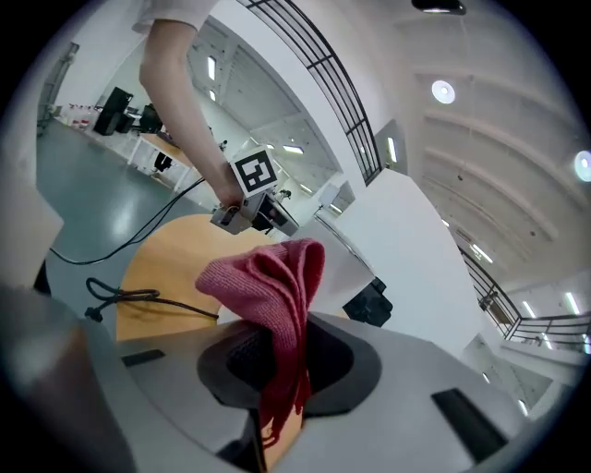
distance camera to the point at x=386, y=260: 2574 mm
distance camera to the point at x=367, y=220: 3135 mm
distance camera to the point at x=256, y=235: 717 mm
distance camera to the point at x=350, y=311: 2196 mm
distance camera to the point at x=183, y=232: 328 mm
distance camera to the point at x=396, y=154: 4105 mm
